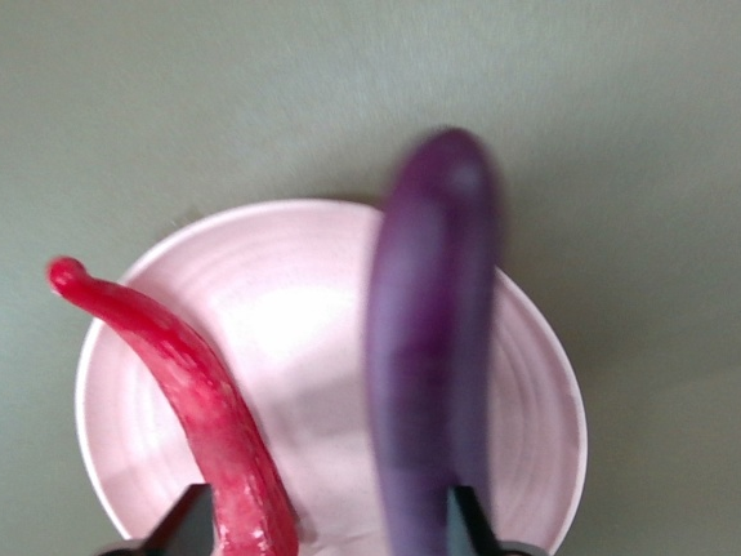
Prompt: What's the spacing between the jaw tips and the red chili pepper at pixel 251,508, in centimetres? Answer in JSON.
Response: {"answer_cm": 5.0}

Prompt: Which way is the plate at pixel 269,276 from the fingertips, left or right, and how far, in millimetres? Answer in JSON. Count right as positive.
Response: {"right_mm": -24}

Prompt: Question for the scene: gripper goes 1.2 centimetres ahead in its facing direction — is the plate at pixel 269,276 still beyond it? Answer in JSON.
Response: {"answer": true}

